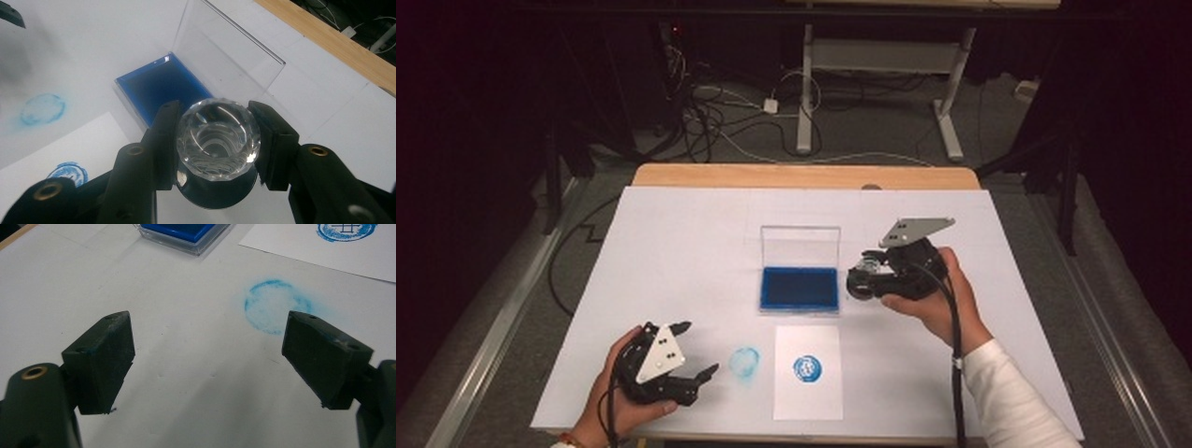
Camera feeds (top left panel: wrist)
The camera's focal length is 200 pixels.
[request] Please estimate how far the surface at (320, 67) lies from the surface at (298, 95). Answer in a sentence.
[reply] As the crow flies, the surface at (320, 67) to the surface at (298, 95) is 2.9 in.
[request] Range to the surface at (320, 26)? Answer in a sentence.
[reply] Judging by eye, the surface at (320, 26) is 15.4 in from the camera.
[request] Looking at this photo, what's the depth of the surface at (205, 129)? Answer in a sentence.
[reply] In camera coordinates, the surface at (205, 129) has a depth of 3.4 in.
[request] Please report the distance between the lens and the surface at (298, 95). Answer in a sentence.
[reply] The surface at (298, 95) appears at a camera distance of 10.9 in.
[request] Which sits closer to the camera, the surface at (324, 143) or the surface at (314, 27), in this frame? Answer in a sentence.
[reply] Between the surface at (314, 27) and the surface at (324, 143), the nearer to the camera turns out to be the surface at (324, 143).
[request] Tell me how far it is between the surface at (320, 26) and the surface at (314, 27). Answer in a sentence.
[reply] The distance separating the surface at (320, 26) and the surface at (314, 27) is roughly 0.6 in.
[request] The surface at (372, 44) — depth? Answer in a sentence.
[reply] Judging by eye, the surface at (372, 44) is 53.7 in from the camera.
